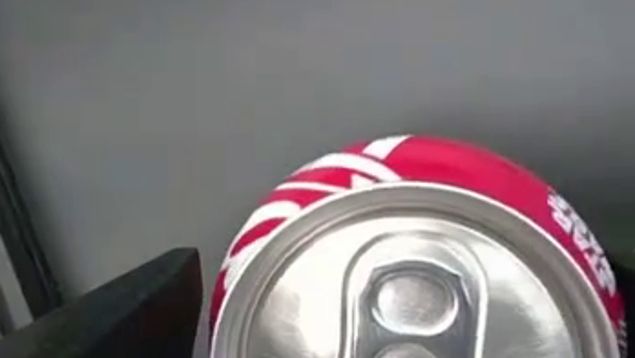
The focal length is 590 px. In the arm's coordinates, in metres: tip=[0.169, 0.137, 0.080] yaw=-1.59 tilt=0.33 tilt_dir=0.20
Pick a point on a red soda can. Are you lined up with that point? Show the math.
Red soda can: pixel (418, 333)
Spot straight below the gripper: (402, 278)
Gap right in the picture ≈ 0.002 m
Gap up in the picture ≈ -0.003 m
Picture right, in the arm's axes = (cos(yaw), sin(yaw)) = (cos(-1.59), sin(-1.59)) = (-0.019, -1.000)
Picture up, in the arm's axes = (-sin(yaw), cos(yaw)) = (1.000, -0.019)
Move = gap right * picture right + gap up * picture up = 0.002 * (-0.019, -1.000) + (-0.003) * (1.000, -0.019) = (-0.003, -0.002) m
Goal = tip + move = (0.169, 0.137) + (-0.003, -0.002) = (0.166, 0.135) m
Length of the move = sqrt((-0.003)^2 + (-0.002)^2) = 0.004 m
Lined up (within 0.02 m)? 0.004 < 0.02, so yes
